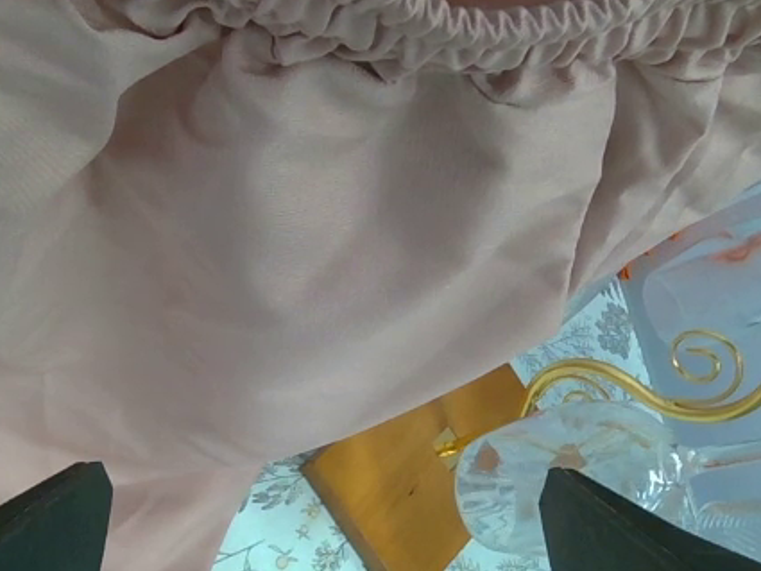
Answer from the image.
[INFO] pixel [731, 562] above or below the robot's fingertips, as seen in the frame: below
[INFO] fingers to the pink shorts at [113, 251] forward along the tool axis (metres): 0.09
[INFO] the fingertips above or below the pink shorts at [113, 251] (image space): below
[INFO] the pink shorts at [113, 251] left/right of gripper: left
